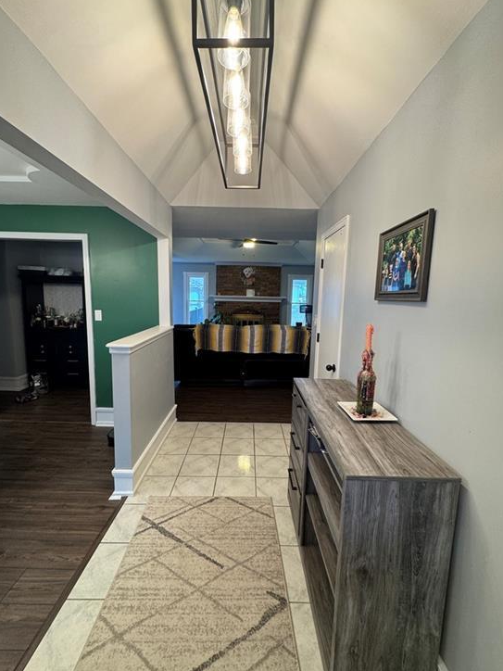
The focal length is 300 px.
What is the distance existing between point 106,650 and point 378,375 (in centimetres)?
169

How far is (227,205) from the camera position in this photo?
3.11 meters

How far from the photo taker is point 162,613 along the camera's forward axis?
4.45ft

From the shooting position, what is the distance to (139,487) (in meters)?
2.24

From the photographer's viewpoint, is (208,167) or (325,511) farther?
(208,167)

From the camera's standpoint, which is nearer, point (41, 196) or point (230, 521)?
point (230, 521)

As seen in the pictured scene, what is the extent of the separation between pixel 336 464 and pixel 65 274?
15.4 feet

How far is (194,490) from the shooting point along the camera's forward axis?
221 centimetres

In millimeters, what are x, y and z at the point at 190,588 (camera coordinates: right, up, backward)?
(-302, -1246, -1474)

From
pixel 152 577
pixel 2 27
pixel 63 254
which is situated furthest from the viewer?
pixel 63 254

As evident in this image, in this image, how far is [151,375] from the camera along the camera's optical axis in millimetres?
2613

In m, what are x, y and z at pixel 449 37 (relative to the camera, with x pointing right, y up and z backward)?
(0.69, 1.03, -1.02)

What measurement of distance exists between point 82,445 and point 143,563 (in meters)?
1.66

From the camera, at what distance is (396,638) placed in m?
1.02

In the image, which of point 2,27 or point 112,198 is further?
point 112,198

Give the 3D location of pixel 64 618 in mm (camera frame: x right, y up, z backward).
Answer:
(-840, -1268, -1336)

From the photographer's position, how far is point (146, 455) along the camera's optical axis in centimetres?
245

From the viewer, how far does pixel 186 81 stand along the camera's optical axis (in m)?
1.74

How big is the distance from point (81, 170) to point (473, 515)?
6.94 feet

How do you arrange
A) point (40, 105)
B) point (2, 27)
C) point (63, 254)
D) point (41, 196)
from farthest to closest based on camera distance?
point (63, 254), point (41, 196), point (40, 105), point (2, 27)

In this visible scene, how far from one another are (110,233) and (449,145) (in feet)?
10.4

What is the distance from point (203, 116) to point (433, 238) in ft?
6.33

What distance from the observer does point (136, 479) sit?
2229 millimetres
